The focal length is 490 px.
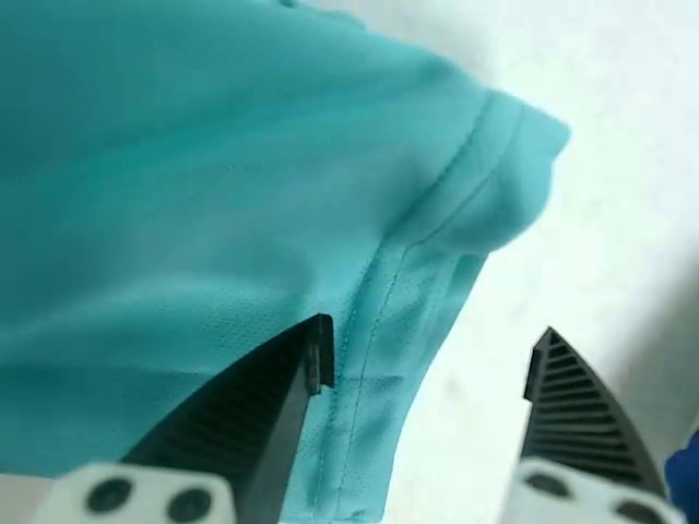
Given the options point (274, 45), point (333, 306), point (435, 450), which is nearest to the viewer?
point (274, 45)

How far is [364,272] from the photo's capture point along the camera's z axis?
5.51 inches

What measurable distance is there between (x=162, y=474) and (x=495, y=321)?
0.11 meters

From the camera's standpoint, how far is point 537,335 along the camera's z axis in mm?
153

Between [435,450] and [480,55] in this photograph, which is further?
[435,450]

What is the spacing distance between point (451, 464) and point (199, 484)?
120 mm

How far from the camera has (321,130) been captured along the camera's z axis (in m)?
0.12

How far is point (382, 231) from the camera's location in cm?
13.6

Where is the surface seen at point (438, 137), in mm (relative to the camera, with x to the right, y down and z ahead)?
(20, -32, 125)

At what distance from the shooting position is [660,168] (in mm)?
133

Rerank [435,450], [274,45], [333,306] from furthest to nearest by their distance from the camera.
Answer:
[435,450]
[333,306]
[274,45]

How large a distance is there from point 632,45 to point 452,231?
6.3 centimetres

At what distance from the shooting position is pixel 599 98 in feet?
0.42

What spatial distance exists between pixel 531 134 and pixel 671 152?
3.8cm

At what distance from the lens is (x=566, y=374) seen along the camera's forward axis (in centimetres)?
10.3

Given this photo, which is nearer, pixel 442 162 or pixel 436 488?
pixel 442 162

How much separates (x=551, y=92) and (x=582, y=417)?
0.266 feet

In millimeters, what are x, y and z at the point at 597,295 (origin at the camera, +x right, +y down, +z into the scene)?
(71, 10, 147)

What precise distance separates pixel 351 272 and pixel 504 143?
0.175ft

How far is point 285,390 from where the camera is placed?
0.10 metres

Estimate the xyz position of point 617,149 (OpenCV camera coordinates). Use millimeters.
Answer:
(68, -30, 131)

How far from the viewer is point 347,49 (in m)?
0.12

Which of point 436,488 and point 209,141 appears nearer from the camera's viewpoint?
point 209,141
